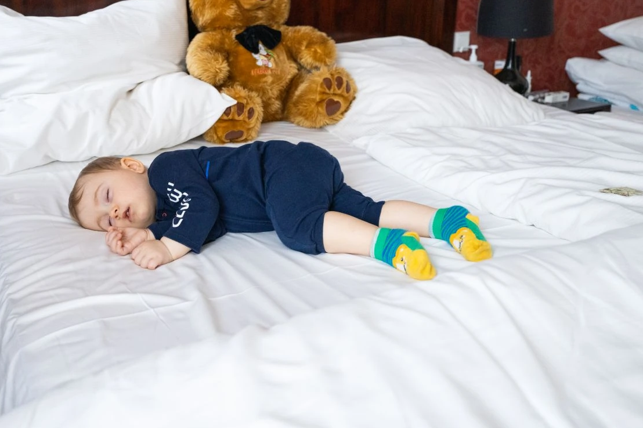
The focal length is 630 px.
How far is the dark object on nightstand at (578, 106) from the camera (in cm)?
280.4
